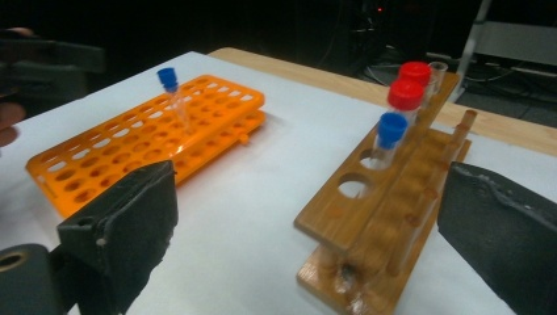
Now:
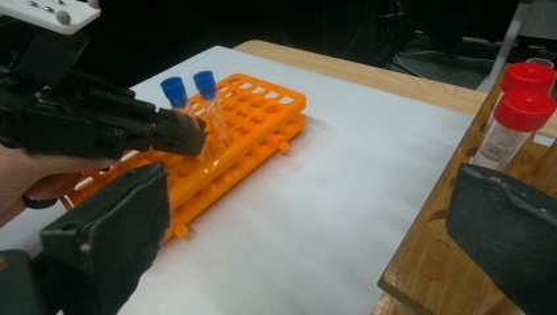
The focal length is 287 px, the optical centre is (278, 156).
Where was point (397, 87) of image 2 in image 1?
[351, 91]
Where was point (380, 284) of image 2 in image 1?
[294, 224]
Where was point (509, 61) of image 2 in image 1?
[467, 75]
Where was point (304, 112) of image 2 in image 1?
[263, 109]
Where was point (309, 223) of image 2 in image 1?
[261, 201]
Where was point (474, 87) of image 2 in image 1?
hidden
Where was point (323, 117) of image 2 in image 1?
[282, 115]
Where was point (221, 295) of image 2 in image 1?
[179, 260]
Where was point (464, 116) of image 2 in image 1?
hidden
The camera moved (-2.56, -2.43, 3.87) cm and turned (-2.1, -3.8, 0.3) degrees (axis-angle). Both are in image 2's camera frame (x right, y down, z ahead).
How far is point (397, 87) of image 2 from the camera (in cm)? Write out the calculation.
Same point in image 1: (351, 91)
Lens distortion: small
With the camera's turn undone = (351, 91) rotated by (2.1, 3.8, -0.3) degrees = (372, 78)
Disparity in x = 372 - 397 = -25 px
Pixels from centre = 372 - 278 = 94 px
Depth = (focal length * move right - pixels from centre * move ahead) / disparity = (287 * (-2.56) - 94 * 3.87) / (-25) = (-734.72 - 363.78) / (-25) = -1098.5 / (-25) = 43.9 cm
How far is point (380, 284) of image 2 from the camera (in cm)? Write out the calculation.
Same point in image 1: (294, 224)
Lens distortion: small
With the camera's turn undone = (294, 224) rotated by (2.1, 3.8, -0.3) degrees = (313, 213)
Disparity in y = 213 - 284 = -71 px
Pixels from centre = 213 - 156 = 57 px
Depth = (focal length * move down - pixels from centre * move ahead) / disparity = (287 * (-2.43) - 57 * 3.87) / (-71) = (-697.41 - 220.59) / (-71) = -918 / (-71) = 12.9 cm
